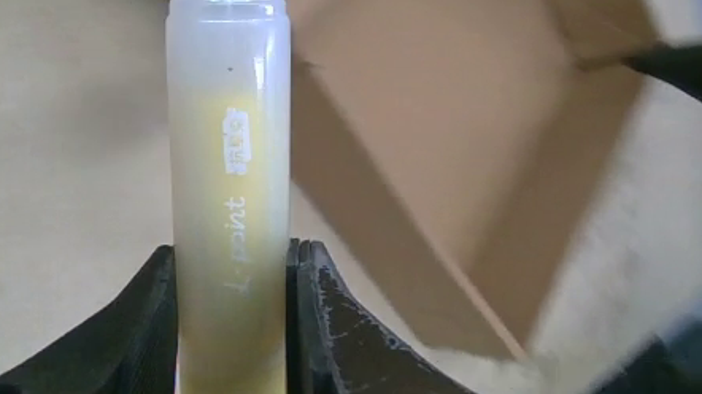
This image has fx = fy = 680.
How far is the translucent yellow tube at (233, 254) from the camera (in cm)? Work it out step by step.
Actual size ≈ 2.0 cm
Opposite edges: (175, 254), (285, 254)
Size in pixels = 285 − 175 = 110 px
Depth = focal length × actual size ÷ size in pixels = 680 × 2.0 ÷ 110 = 12.4 cm
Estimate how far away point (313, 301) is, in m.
0.106
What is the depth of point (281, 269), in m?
0.129
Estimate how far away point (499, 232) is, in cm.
40.0
